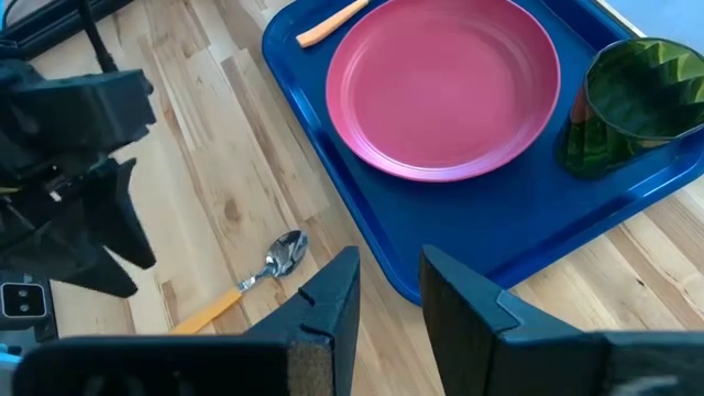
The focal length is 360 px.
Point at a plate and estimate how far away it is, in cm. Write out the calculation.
Pixel: (443, 83)
Endpoints: (326, 90), (559, 90)
Size in pixels = 559 - 326 = 233 px
Real size: about 24.9 cm
Depth = focal length * real size / size in pixels = 360 * 24.9 / 233 = 38.5 cm
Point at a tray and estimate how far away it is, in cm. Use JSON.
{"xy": [512, 218], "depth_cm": 36.6}
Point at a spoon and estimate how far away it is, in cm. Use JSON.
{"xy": [287, 249], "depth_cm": 39.7}
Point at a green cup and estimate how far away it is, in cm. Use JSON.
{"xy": [636, 111], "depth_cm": 32.6}
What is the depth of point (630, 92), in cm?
32.1
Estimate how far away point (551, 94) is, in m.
0.36
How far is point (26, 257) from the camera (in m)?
0.20
